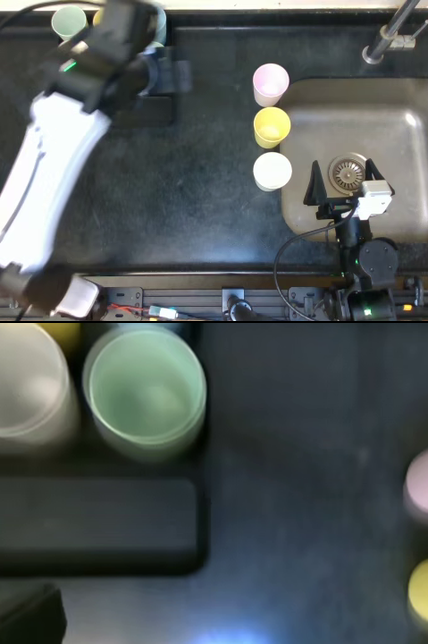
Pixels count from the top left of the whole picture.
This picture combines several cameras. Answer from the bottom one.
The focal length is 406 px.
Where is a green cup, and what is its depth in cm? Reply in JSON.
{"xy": [145, 390], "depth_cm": 28.2}
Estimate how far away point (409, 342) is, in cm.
38.9
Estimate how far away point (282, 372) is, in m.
0.361
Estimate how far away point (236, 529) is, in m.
0.344
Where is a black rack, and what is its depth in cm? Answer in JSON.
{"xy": [45, 522], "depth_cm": 32.1}
